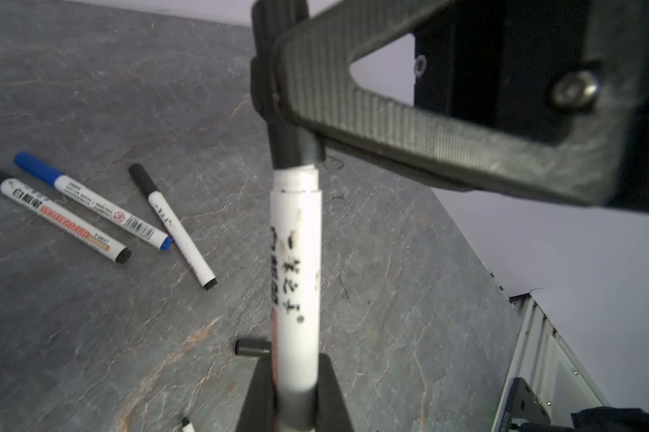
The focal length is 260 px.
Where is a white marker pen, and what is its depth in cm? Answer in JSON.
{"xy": [183, 241], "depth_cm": 25.0}
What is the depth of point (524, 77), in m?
0.064
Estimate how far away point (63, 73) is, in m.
0.277
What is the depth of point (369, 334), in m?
0.319
